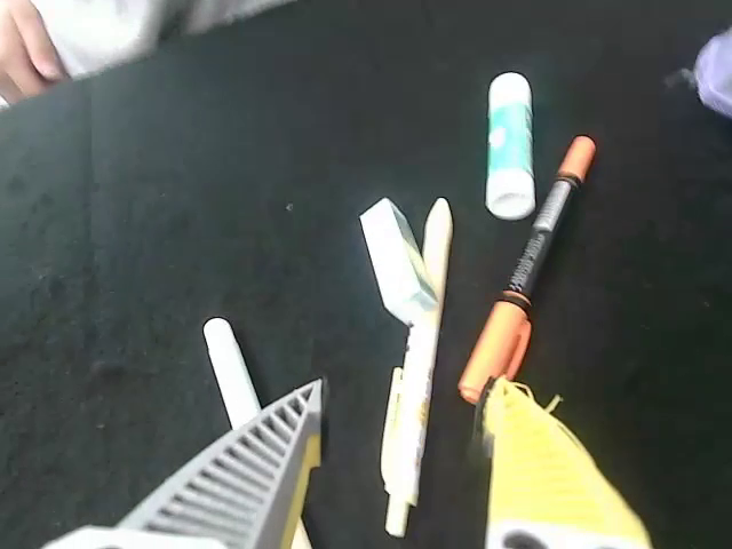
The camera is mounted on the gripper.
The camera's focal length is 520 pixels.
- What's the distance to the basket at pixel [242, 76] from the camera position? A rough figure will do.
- No basket visible.
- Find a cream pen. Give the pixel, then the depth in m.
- [434, 269], 0.22 m
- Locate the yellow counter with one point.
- Not in this picture.
